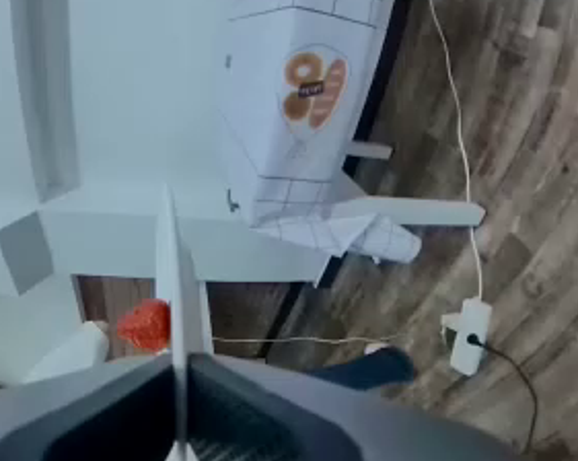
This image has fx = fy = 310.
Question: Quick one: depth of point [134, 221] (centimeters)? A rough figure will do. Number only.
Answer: 113

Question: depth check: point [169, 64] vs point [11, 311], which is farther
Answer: point [11, 311]

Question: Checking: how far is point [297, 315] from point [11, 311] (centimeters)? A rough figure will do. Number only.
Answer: 178

